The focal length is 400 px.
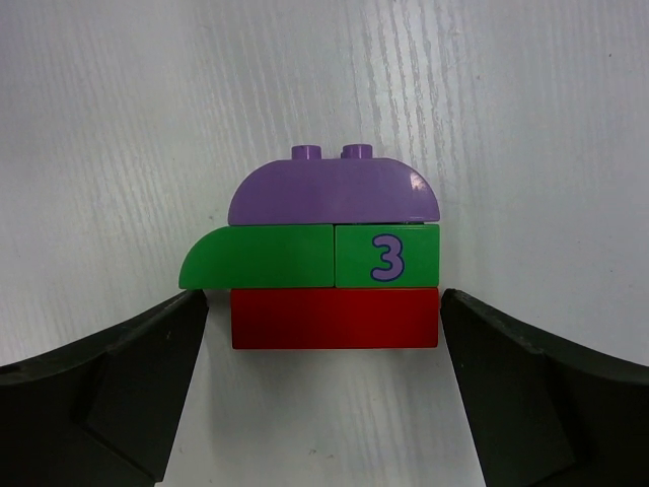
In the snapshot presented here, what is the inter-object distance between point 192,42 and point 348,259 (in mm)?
97

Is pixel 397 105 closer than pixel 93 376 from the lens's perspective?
No

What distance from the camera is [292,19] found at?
0.14 metres

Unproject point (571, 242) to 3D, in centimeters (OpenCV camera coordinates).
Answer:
(9.4, 0.0, 14.9)

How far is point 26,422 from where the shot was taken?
0.06 m

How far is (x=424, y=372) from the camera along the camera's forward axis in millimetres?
155

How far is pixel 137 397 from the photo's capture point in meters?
0.10

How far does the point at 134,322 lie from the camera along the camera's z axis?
4.25 inches

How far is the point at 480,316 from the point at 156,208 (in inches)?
4.61

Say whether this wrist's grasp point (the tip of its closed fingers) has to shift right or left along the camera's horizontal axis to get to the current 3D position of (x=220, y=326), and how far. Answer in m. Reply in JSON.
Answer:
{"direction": "left", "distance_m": 0.039}

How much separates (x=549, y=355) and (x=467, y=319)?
0.04 meters

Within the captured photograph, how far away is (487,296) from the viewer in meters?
0.15

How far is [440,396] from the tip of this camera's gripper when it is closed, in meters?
0.06

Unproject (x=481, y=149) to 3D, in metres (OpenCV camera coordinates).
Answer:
(0.059, -0.034, 0.146)

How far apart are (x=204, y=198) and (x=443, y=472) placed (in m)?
0.14

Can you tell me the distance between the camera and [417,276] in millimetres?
120

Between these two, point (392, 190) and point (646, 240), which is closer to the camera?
point (392, 190)

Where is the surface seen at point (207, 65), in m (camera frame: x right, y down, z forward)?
(-0.041, -0.064, 0.143)

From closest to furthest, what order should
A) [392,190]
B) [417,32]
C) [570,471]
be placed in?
1. [570,471]
2. [392,190]
3. [417,32]

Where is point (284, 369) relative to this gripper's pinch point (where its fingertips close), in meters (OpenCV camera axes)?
(-0.014, 0.029, 0.006)

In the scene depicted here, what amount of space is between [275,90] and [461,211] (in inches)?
3.21

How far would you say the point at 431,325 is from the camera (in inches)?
4.77

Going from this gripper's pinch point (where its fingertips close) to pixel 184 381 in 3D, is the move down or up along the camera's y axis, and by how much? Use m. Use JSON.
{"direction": "down", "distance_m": 0.024}

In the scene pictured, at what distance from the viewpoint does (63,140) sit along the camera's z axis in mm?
147

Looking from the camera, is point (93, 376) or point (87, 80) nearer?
point (93, 376)

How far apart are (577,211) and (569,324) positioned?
43 mm

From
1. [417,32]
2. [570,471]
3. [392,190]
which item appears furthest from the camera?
[417,32]
